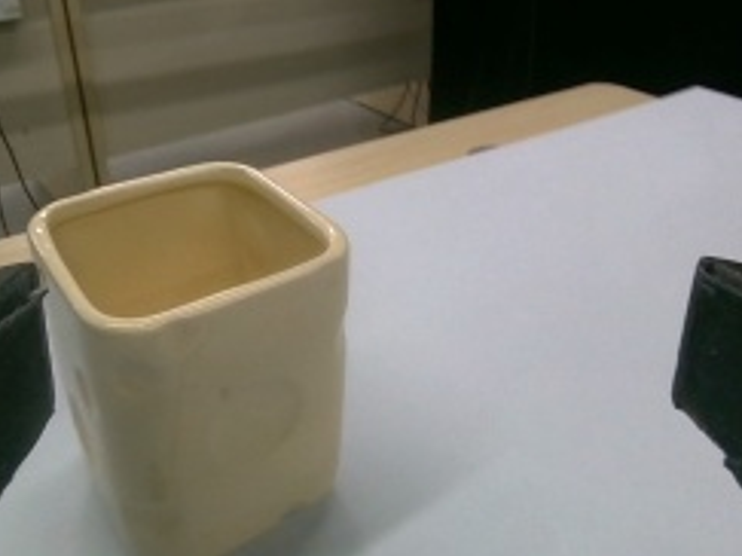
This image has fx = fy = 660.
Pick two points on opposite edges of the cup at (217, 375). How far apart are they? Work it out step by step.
Real size ≈ 12.8 cm
Edge pixels: (170, 171), (255, 534)
Size in the image = √((255 - 170)² + (534 - 171)²) = 373 px
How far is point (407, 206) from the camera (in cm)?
44.2
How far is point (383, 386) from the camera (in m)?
0.298
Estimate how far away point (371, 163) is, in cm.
55.0
